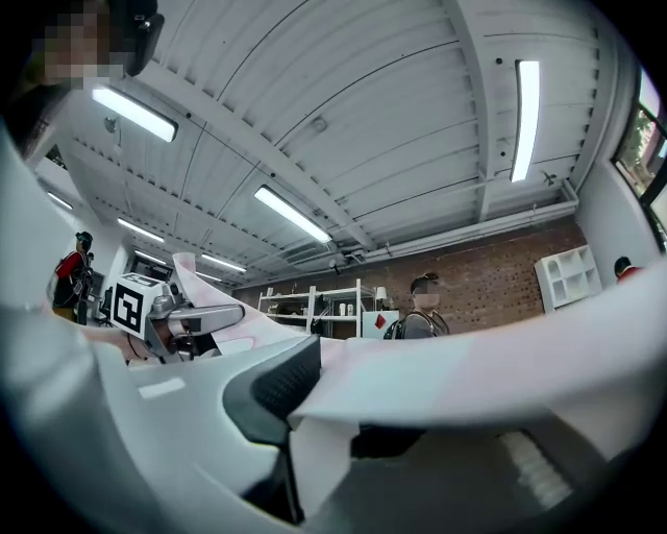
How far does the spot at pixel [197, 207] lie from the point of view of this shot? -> 84.7 in
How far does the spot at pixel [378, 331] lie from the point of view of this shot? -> 75.6 in
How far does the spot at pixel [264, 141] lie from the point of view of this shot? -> 48.7 in
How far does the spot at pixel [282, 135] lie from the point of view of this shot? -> 48.6 in
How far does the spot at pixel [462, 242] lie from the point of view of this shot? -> 80.0 in
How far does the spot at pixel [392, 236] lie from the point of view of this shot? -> 108.1 in
